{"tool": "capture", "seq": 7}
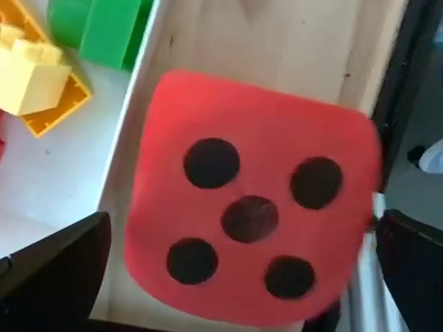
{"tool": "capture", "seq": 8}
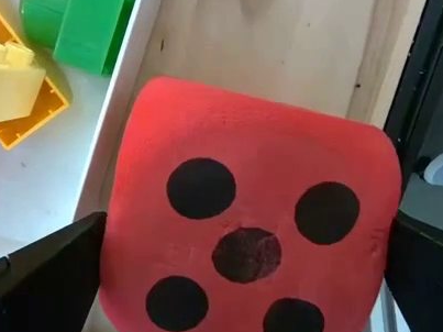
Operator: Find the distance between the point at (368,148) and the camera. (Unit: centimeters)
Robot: 8.5
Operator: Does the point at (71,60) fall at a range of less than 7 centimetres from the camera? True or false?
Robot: false
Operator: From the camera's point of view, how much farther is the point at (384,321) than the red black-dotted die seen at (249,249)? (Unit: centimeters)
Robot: 6.1
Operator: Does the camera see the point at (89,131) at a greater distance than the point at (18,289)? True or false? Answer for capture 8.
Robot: true
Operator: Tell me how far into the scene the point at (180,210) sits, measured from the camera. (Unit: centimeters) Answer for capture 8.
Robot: 8.4
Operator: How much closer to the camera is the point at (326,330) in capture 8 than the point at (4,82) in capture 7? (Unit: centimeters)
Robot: 2.5
